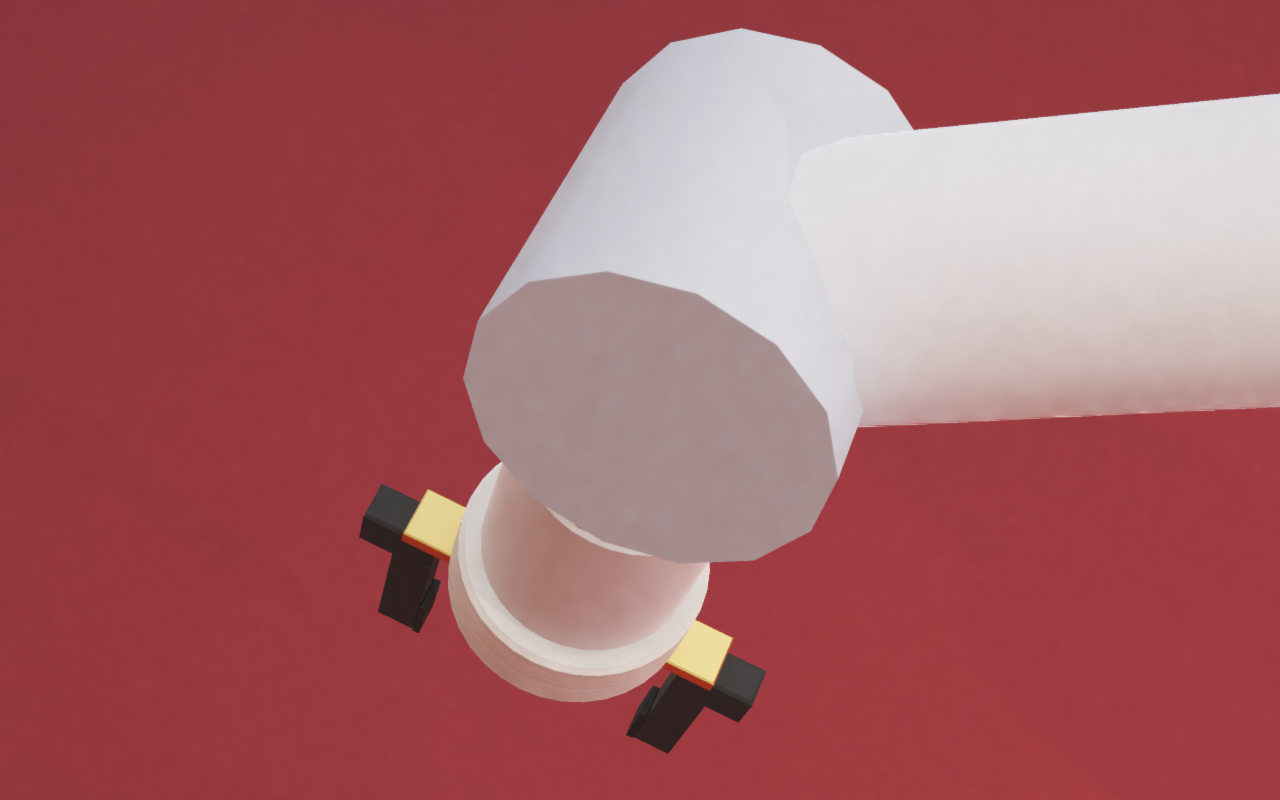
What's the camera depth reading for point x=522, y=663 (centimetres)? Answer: 50.8
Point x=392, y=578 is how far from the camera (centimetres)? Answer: 57.8
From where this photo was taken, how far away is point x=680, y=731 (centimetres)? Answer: 58.4
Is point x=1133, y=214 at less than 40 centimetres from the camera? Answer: Yes
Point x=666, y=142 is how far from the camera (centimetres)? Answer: 37.2
